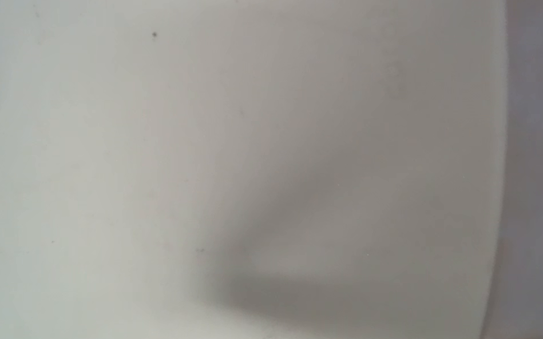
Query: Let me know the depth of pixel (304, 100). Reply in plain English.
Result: In camera coordinates, pixel (304, 100) has a depth of 9.1 centimeters.
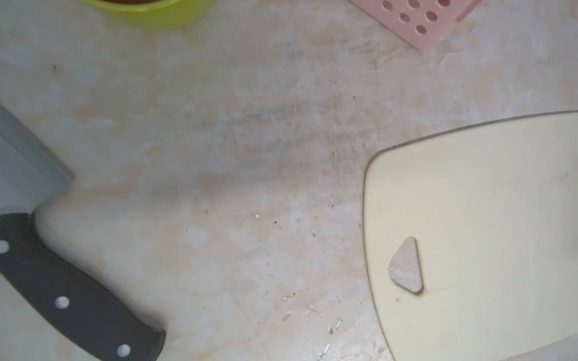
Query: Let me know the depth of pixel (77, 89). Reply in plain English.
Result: In camera coordinates, pixel (77, 89) has a depth of 22.2 centimeters.
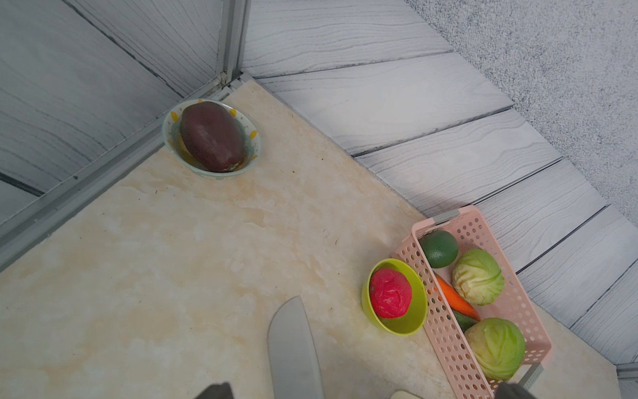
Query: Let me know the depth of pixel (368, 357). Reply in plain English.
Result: In camera coordinates, pixel (368, 357) has a depth of 38.9 centimeters.
